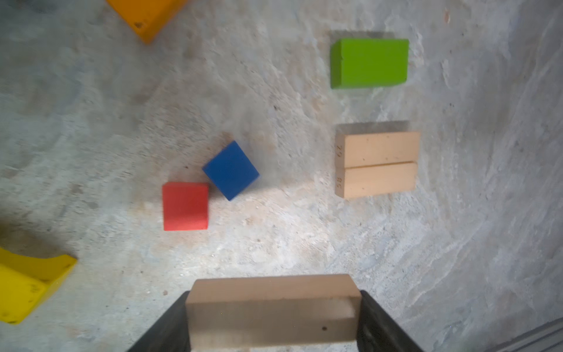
* **the plain tan wooden bar at (271, 317) observed depth:** 3.3 in.
* **sensor-to-pixel (369, 167) distance:** 6.6 in.
* **more distant of pixel (405, 195) / the blue wooden cube at (230, 170):** Pixel (405, 195).
* **lens-to-pixel (191, 292) distance:** 3.4 in.
* **nearest pick (pixel (405, 299), pixel (393, 59)):** Pixel (393, 59).
* **pixel (58, 79) camera depth:** 4.7 in.
* **pixel (175, 91) distance from lens:** 5.3 in.
* **straight-line distance the blue wooden cube at (230, 170) to pixel (175, 91):** 2.5 in.
